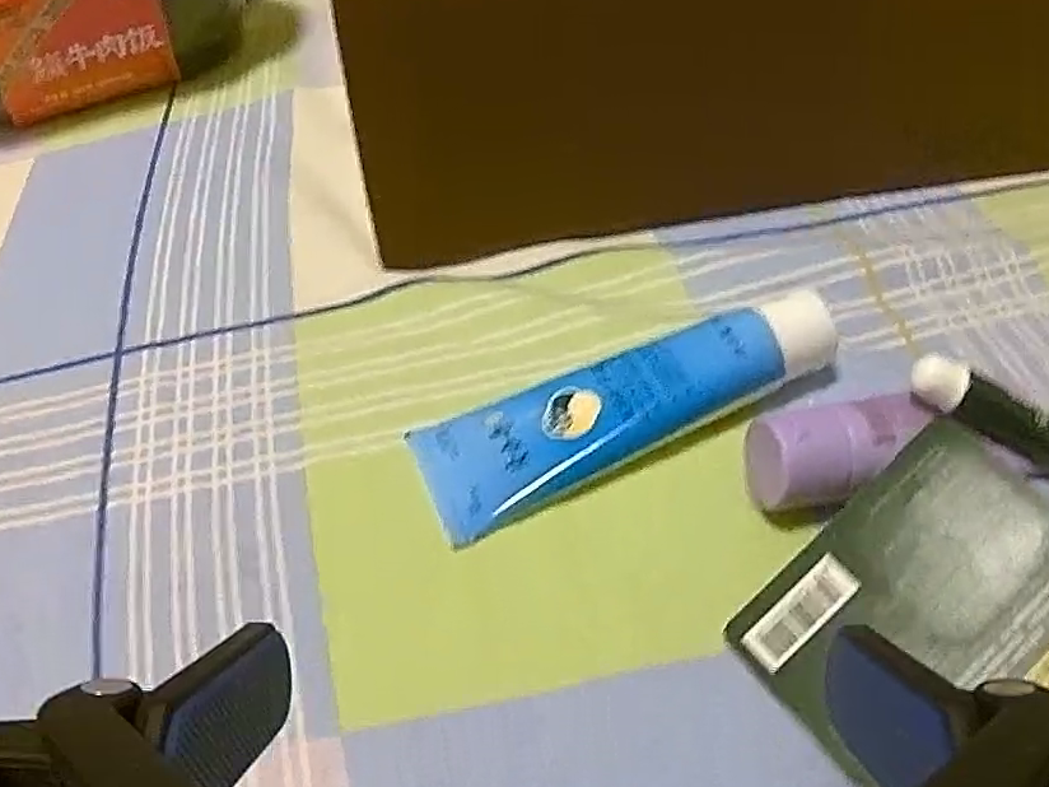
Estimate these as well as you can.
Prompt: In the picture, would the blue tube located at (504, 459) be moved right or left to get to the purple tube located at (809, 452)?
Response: right

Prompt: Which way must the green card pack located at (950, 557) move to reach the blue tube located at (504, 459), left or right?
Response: left

